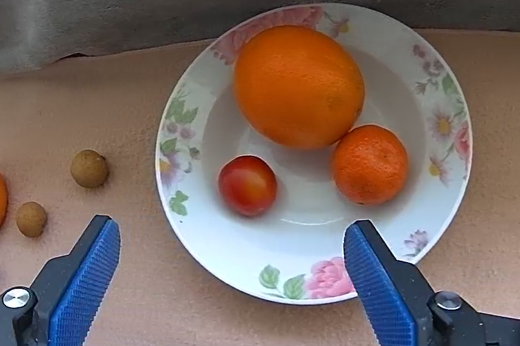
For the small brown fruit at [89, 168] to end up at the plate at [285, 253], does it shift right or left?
Right.
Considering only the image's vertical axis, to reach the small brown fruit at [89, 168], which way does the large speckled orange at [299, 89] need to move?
Down.
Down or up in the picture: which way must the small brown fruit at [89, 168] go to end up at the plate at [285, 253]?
Down.
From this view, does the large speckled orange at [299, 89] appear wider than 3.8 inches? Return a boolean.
False
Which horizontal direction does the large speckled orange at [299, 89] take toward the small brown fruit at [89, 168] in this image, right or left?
Left.
